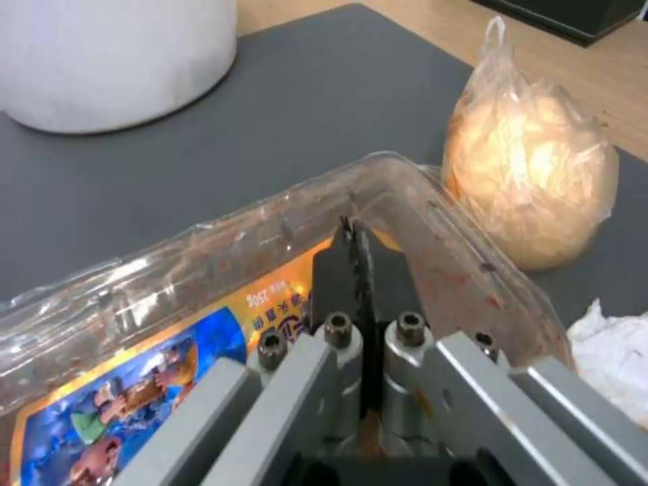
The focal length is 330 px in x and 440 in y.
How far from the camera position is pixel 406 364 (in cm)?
8.6

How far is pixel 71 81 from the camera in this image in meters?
0.205

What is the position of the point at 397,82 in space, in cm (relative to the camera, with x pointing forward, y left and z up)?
(26.9, -6.0, 9.7)

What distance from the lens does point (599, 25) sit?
31.8cm

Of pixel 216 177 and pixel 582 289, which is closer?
pixel 582 289

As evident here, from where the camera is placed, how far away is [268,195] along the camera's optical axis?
0.198 m

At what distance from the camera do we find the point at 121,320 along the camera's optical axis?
0.502ft

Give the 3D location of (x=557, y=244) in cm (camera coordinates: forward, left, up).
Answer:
(14.3, -10.2, -0.1)

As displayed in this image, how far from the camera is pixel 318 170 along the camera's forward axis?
0.210 m

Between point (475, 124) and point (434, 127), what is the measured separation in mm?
78

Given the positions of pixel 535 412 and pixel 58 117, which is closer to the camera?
pixel 535 412

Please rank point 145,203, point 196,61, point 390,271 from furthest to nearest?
point 196,61 > point 145,203 > point 390,271

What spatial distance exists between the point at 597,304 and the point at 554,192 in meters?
0.045

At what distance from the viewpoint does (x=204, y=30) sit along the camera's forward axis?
0.780 feet

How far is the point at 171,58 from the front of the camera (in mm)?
225

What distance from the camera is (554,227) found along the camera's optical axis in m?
0.141

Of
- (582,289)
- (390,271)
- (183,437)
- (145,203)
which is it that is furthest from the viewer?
(145,203)

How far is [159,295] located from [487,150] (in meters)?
0.163

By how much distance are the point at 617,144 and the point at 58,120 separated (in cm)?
38.0

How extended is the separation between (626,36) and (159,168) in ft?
1.403

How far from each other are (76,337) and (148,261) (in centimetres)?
3.9

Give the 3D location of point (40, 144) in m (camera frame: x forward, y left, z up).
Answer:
(0.234, 0.202, 0.052)
